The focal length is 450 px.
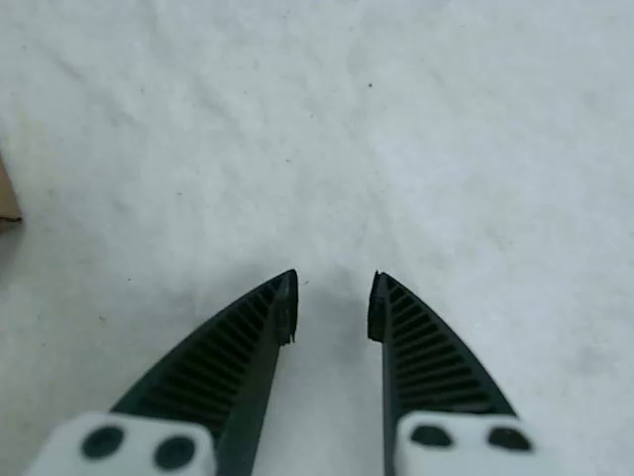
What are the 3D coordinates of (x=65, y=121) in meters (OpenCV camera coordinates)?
(-0.083, -0.037, 0.153)

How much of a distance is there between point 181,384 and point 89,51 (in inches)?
4.83

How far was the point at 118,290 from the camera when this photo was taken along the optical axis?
148 millimetres

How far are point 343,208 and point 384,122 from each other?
31 mm

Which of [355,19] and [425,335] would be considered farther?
[355,19]

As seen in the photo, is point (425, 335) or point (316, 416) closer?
point (425, 335)

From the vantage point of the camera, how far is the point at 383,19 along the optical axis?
0.149 m

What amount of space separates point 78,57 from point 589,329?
0.619 feet

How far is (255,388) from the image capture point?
3.90 inches

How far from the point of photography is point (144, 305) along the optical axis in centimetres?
14.7

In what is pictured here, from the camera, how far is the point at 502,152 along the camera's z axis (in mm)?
144

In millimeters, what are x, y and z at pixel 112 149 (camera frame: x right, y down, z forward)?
(-67, -28, 151)

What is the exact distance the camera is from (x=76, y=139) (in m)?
0.152

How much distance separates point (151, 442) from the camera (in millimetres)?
71

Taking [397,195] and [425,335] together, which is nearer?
[425,335]

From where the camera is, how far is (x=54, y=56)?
155mm

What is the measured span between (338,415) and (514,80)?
12.1cm

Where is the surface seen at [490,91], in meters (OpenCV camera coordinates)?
(0.058, -0.045, 0.146)

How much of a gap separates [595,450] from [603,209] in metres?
0.074

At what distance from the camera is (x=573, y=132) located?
0.144m

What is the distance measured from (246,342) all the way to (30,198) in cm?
9.9
